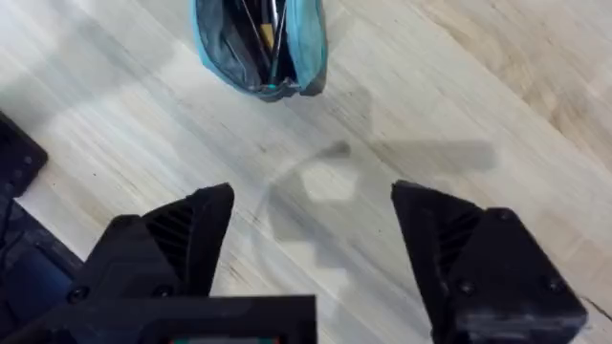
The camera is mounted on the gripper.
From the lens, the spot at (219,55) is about 0.296 meters away.
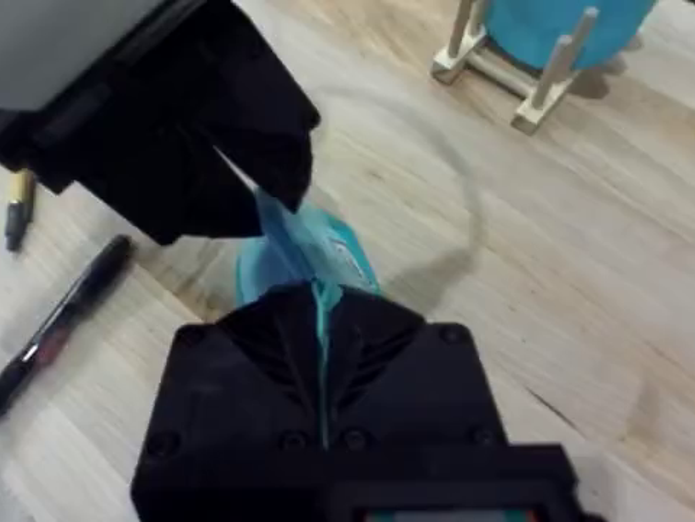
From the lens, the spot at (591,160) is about 0.356 meters away.
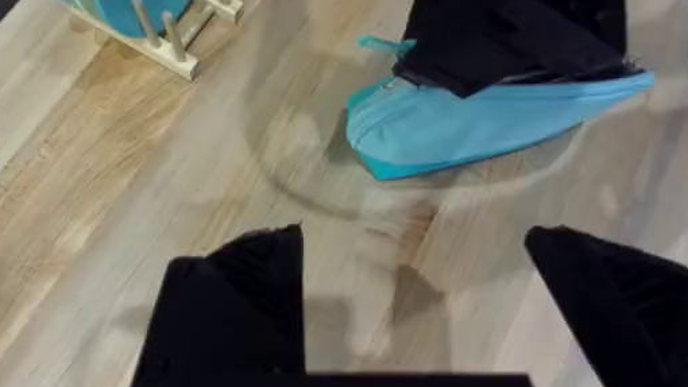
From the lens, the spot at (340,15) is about 0.452 meters away.
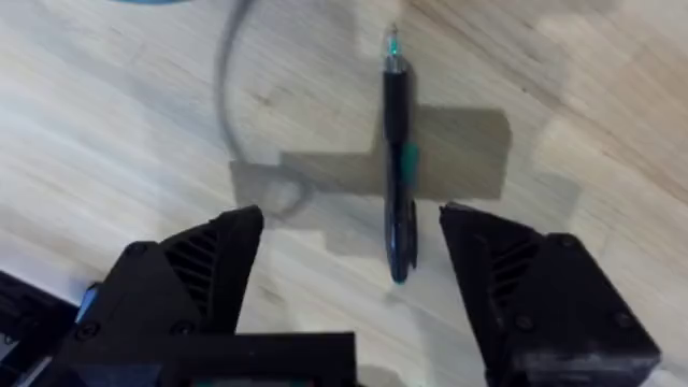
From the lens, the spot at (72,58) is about 0.203 meters away.
